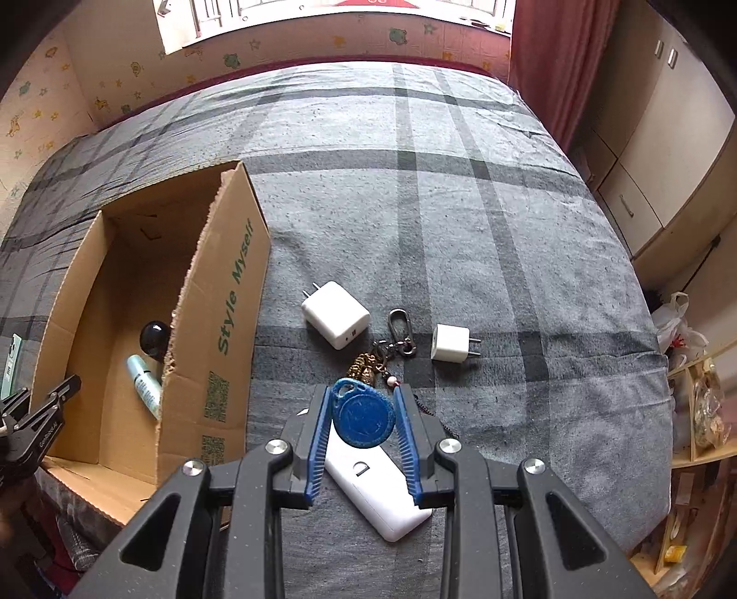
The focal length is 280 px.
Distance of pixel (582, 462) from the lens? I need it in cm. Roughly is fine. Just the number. 19
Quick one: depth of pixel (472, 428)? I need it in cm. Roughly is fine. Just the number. 22
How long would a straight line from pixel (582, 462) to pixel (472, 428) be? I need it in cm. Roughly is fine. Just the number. 13
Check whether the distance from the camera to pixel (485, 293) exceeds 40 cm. No.
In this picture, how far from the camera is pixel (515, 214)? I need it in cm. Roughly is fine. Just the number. 33
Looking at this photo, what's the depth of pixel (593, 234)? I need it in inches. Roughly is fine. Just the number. 12
